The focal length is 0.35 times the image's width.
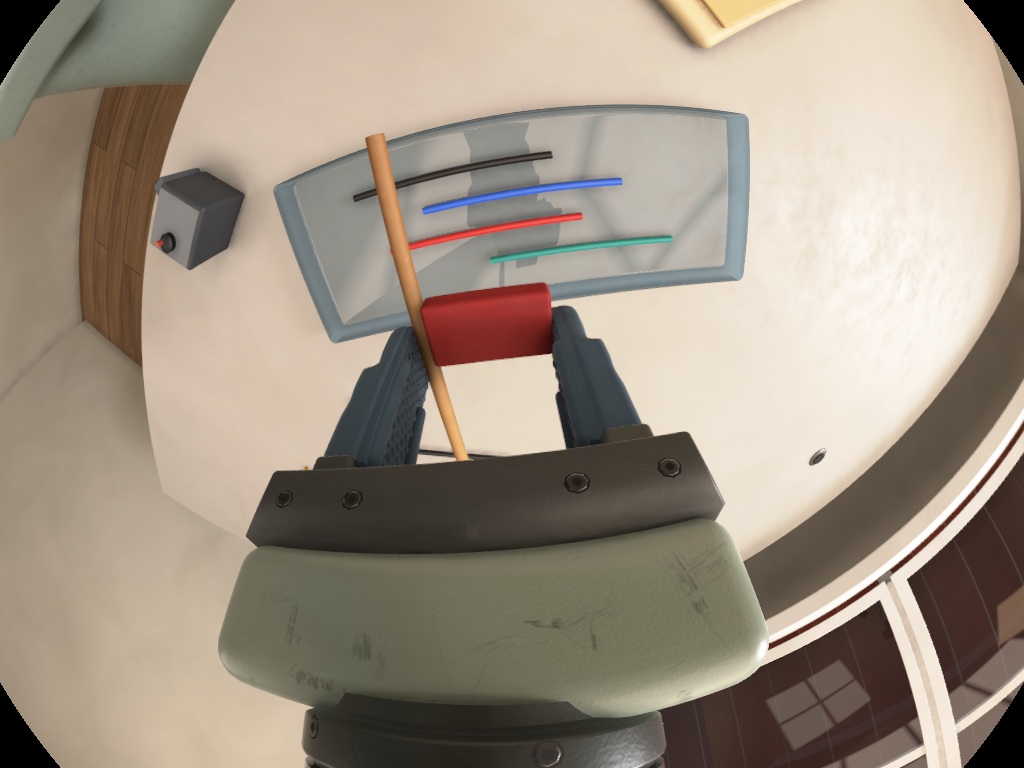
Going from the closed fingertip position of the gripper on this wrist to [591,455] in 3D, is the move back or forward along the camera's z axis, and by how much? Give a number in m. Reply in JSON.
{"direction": "back", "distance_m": 0.086}

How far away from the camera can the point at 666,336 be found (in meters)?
0.385

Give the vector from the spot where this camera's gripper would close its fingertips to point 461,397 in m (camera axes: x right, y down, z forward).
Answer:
(-0.049, 0.033, 0.274)

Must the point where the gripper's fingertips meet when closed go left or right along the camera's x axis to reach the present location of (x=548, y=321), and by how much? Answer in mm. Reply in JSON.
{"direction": "right", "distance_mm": 25}

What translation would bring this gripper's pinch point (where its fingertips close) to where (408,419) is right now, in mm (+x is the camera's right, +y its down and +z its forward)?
(-26, 30, -28)

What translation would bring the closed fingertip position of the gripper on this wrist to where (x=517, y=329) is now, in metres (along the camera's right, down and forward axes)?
(0.013, -0.004, -0.016)

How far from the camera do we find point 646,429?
8.0cm

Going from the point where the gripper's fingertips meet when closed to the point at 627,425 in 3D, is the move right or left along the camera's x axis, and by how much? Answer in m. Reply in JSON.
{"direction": "right", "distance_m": 0.039}

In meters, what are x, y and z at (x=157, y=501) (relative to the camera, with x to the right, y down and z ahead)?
(-1.510, 0.500, 0.923)

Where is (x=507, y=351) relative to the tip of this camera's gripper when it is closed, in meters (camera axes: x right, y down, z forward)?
(0.009, 0.004, -0.010)

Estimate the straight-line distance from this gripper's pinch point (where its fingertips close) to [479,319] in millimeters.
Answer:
21

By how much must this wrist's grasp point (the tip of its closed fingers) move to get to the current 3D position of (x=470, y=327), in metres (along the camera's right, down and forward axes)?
(-0.005, -0.004, -0.017)

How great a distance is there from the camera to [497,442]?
475 millimetres

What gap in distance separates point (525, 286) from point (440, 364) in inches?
1.84

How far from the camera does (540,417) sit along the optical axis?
17.75 inches

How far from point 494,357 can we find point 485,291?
0.027 m

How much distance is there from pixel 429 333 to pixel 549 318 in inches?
1.84

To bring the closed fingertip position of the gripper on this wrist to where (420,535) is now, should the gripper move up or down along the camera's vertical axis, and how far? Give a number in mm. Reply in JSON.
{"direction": "down", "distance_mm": 43}

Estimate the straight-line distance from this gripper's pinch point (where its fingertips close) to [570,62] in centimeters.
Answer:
27.1

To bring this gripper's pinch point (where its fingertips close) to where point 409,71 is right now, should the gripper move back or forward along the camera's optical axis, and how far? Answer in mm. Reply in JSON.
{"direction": "forward", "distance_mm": 61}
